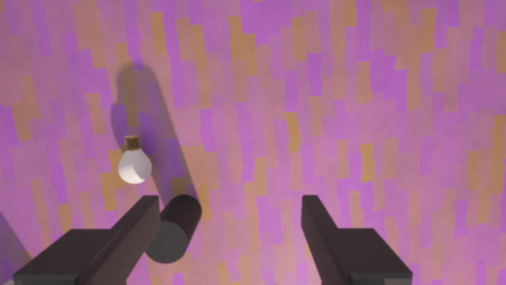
The Euclidean distance from the gripper fingertips to the spot at pixel <74, 182> is 18 cm.
Distance from the claw tips to the bulb is estimated at 11 cm.
The gripper's remaining advance to be level with the cylinder is 4 cm.
Aligning the claw with the cylinder in the gripper's frame takes 4 cm to the left and 3 cm down.
Straight-line range from the fingertips to the spot at pixel <206, 89>: 12 cm.
The straight-line distance between the gripper tips and the spot at pixel <183, 226> is 7 cm.
